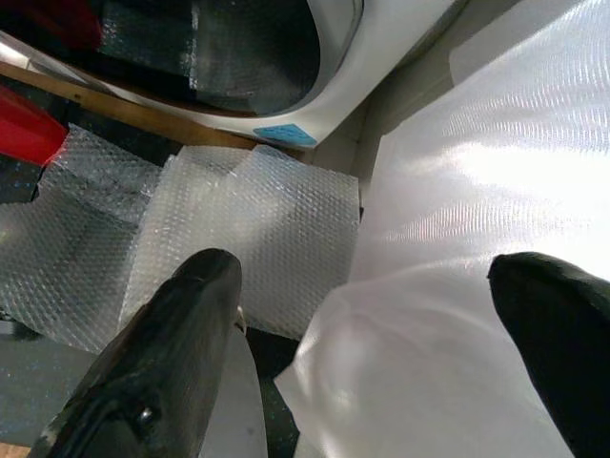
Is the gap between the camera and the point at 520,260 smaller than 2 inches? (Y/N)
N
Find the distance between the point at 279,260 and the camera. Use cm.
51.3
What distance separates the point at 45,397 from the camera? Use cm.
56.4
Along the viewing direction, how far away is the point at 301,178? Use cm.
57.6
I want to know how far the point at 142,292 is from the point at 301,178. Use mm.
281
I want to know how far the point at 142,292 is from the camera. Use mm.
394
